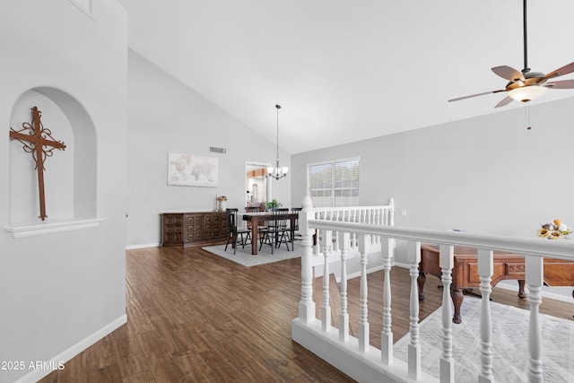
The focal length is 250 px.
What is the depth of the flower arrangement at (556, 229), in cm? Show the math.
Edges: (537, 231), (571, 231)
Actual span ≈ 37.5 cm
Apparent span = 571 − 537 = 34 px
Distance = focal length × actual span ÷ apparent span = 250 × 37.5 ÷ 34 = 275.7 cm
